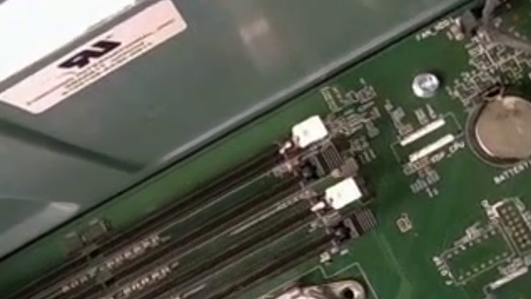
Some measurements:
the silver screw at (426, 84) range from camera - 20.7 cm
